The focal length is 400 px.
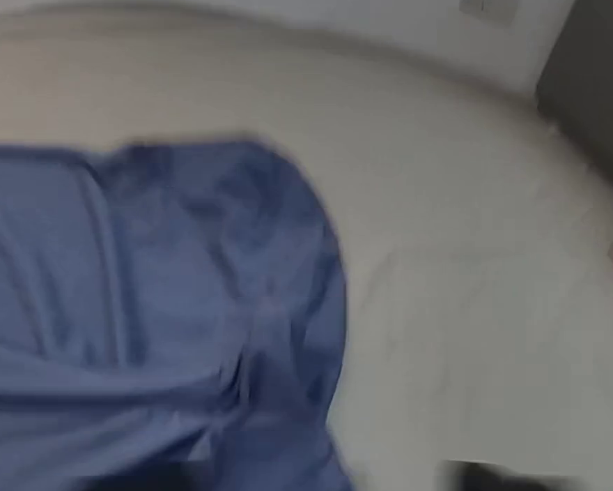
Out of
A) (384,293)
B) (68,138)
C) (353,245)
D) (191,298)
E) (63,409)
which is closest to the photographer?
(63,409)

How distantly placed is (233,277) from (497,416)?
0.229m

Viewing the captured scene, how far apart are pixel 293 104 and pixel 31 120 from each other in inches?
15.01

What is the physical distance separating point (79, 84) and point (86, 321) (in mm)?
476

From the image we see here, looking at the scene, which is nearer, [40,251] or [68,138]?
[40,251]

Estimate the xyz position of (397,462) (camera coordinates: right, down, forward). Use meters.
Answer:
(0.057, 0.134, 0.217)

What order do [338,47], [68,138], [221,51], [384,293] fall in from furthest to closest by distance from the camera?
[338,47]
[221,51]
[68,138]
[384,293]

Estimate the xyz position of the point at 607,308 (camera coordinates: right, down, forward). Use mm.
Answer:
(359, 64, 378)

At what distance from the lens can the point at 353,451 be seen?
0.718ft

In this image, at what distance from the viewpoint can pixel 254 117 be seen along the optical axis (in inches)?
20.79

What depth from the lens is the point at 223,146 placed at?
1.204 ft

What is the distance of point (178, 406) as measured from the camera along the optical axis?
221 millimetres

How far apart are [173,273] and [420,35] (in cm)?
112.2

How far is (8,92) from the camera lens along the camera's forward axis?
1.668 ft

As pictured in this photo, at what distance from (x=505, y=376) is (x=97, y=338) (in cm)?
31.3

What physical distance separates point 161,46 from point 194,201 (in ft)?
1.861

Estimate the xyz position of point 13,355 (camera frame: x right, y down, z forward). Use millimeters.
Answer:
(-205, 69, 219)

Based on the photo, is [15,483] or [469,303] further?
[469,303]

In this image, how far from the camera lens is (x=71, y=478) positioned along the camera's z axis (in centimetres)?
17.3

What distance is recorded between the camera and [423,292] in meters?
0.335

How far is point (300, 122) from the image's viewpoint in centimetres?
54.0

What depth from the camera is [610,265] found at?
453 mm
